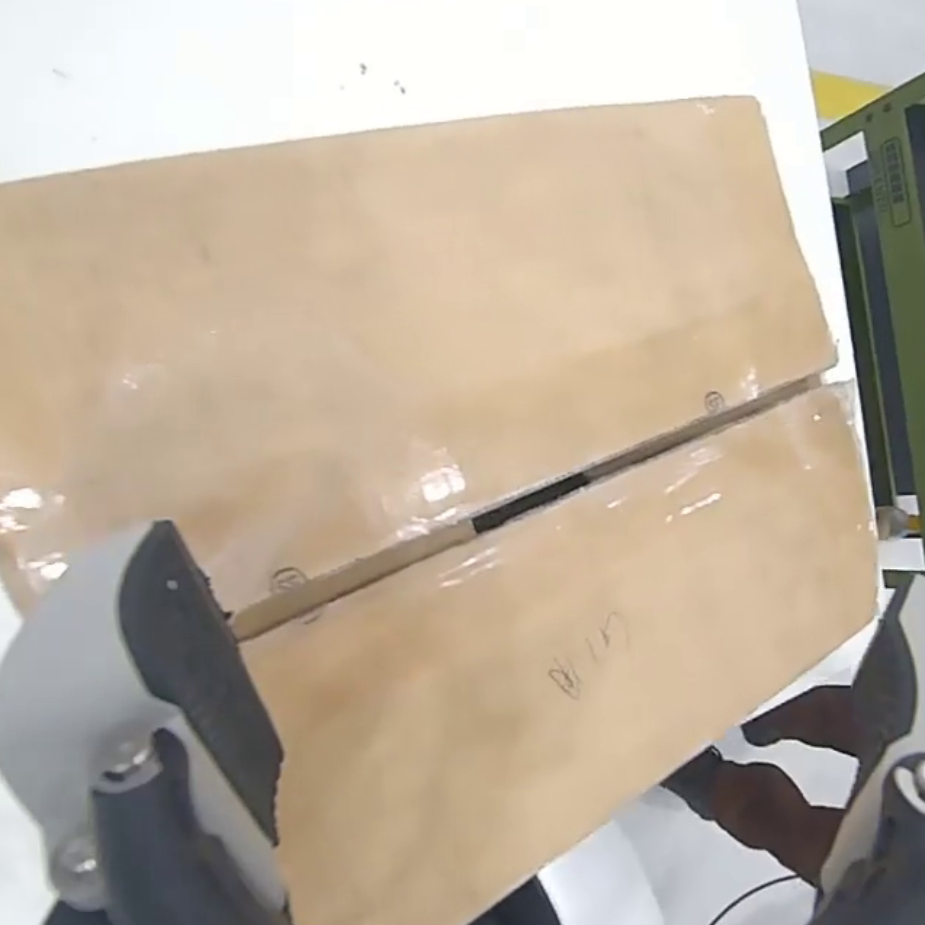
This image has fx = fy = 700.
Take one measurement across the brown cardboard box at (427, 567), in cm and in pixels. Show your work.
Actual span ≈ 24.1 cm
Edge pixels: (295, 142), (524, 877)
Span in pixels = √((524 - 295)² + (877 - 142)²) = 770 px
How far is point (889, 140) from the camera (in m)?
0.878
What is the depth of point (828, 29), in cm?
152.1
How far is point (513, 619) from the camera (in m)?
0.230
